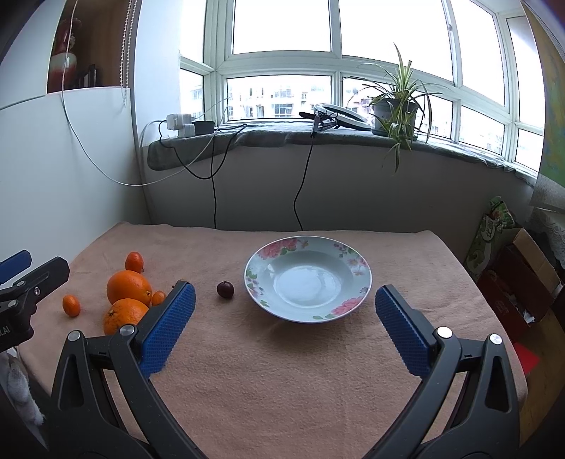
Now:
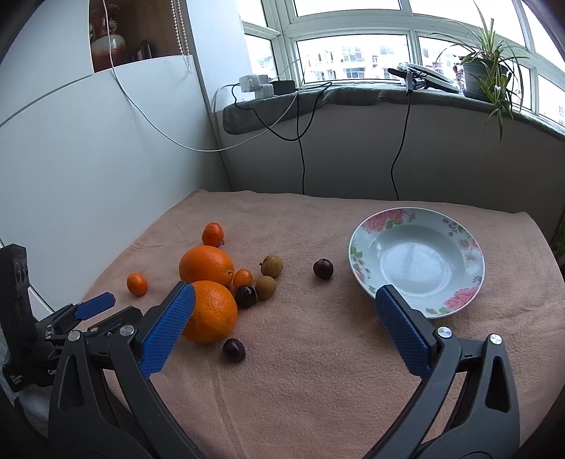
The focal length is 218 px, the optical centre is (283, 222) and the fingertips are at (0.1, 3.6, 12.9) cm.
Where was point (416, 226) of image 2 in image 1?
[309, 251]
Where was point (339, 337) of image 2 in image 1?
[239, 343]
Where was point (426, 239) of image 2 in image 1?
[318, 261]
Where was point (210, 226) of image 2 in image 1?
[132, 255]
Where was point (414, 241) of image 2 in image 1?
[307, 264]
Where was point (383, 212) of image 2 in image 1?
[278, 241]
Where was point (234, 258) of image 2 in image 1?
[152, 283]
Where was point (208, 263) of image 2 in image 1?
[130, 284]
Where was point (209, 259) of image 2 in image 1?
[131, 281]
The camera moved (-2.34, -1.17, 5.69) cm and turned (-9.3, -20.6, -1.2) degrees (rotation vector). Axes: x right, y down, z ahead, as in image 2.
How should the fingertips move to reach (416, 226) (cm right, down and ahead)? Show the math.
Same point in image 1: (309, 251)
Lens distortion: too large to triangulate
Depth by eye ≈ 27.1 cm
Right of the camera ≈ 19.0 cm
Down from the camera ≈ 0.5 cm
Offset = (right, down, depth) − fingertips = (19.0, 0.5, 27.1) − (0.1, 3.6, 12.9) = (18.9, -3.1, 14.2) cm
Between the fingers? no
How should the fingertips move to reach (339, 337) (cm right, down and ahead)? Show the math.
Same point in image 1: (239, 343)
Lens distortion: large, but it has little effect on this depth
Corrected for the turn = (239, 343) rotated by (9.3, 20.6, 1.2) degrees = (317, 299)
Disparity in y = 299 − 337 = -38 px
Pixels from centre = 299 − 222 = 77 px
Depth = (focal length × move down − pixels from centre × move ahead) / disparity = (218 × (-1.17) − 77 × 5.69) / (-38) = (-255.06 − 438.13) / (-38) = -693.19 / (-38) = 18.2 cm
Right of the camera ≈ 5.3 cm
Down from the camera ≈ 10.9 cm
Offset = (right, down, depth) − fingertips = (5.3, 10.9, 18.2) − (0.1, 3.6, 12.9) = (5.2, 7.3, 5.3) cm
Between the fingers? no
